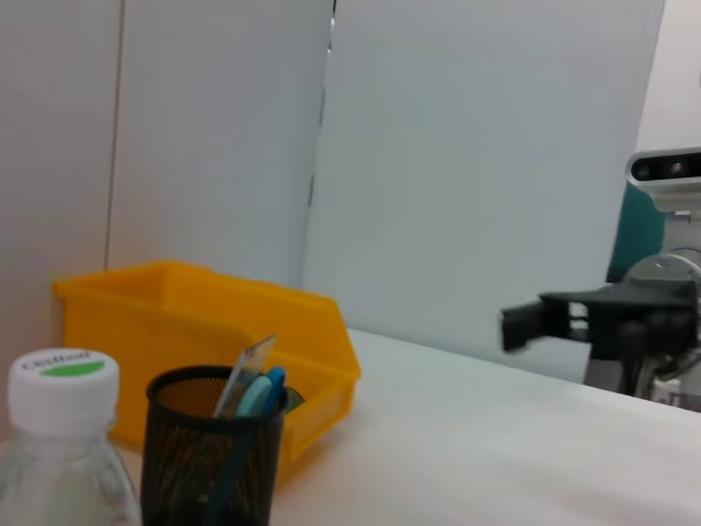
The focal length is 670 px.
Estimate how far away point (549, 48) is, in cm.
79.6
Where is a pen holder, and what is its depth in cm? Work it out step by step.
Pixel: (208, 476)
Opposite edges: (145, 443), (277, 451)
Span in pixels = sqrt((277 - 145)^2 + (451 - 443)^2) = 132 px
Real span ≈ 7.5 cm
Depth = focal length * real span / span in pixels = 670 * 7.5 / 132 = 38.1 cm
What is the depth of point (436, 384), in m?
0.758
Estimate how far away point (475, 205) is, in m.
0.856
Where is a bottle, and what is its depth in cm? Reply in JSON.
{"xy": [64, 477], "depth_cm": 20.6}
